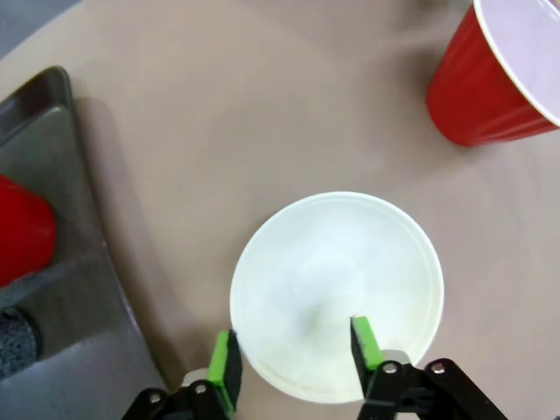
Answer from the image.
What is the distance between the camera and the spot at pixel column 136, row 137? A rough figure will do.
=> 7 inches
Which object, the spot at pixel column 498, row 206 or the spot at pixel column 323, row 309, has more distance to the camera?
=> the spot at pixel column 498, row 206
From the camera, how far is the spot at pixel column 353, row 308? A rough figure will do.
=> 7 inches
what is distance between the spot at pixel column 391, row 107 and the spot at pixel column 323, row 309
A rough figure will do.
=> 6 inches
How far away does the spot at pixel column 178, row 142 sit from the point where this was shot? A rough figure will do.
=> 8 inches
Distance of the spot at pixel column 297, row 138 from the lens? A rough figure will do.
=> 8 inches
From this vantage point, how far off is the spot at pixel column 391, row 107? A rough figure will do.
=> 8 inches
